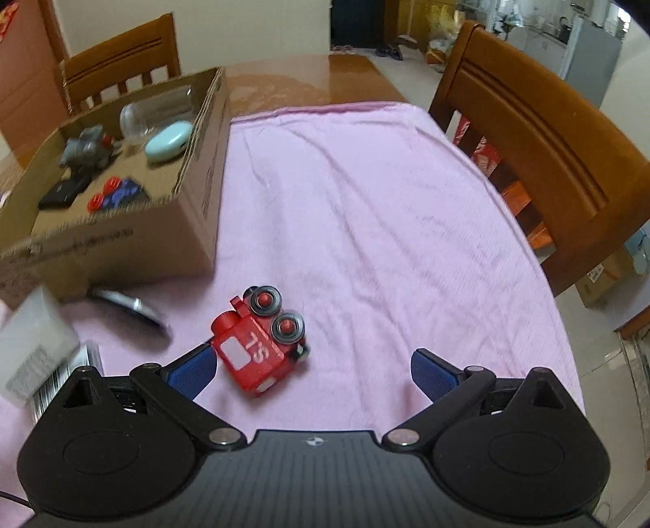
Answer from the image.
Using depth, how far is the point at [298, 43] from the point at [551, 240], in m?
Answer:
1.954
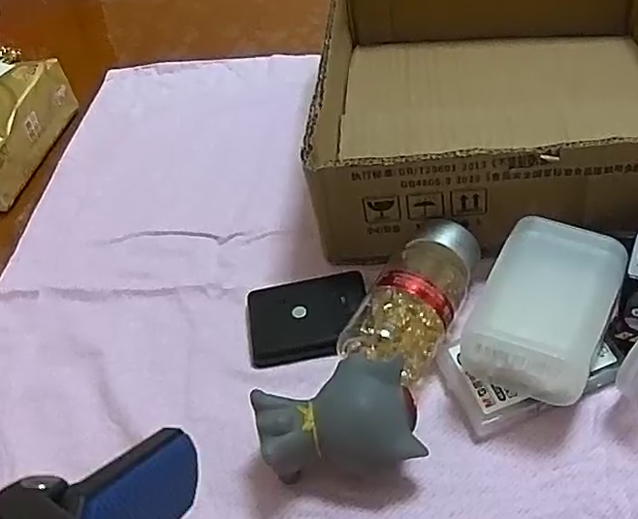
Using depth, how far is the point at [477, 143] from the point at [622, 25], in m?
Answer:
0.205
